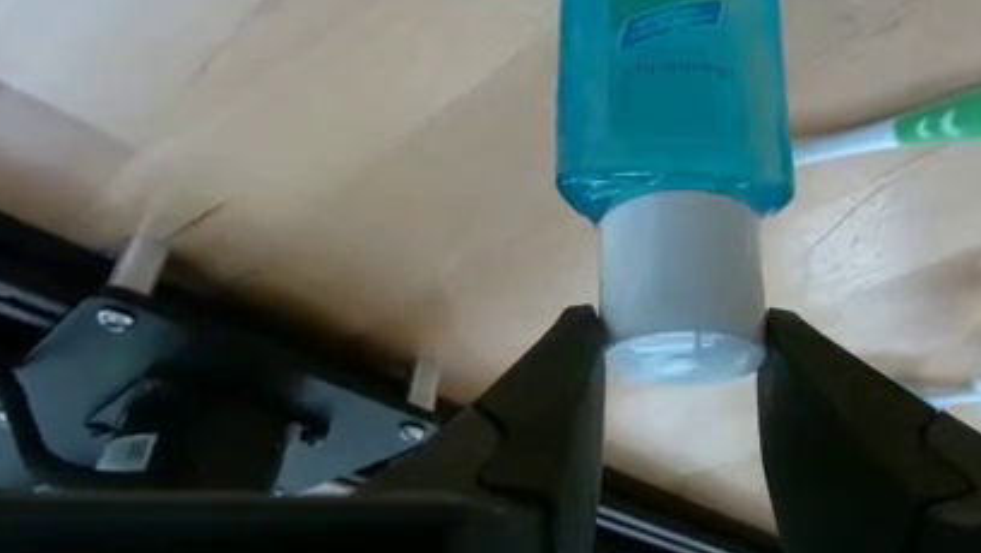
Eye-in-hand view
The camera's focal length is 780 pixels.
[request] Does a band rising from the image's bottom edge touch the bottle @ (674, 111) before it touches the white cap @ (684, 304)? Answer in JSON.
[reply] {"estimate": "no"}
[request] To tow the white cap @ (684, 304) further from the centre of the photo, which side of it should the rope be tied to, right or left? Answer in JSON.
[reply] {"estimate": "right"}
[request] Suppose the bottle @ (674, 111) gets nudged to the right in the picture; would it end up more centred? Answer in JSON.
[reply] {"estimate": "no"}
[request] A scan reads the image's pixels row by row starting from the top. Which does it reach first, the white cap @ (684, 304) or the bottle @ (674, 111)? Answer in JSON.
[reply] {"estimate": "the bottle"}
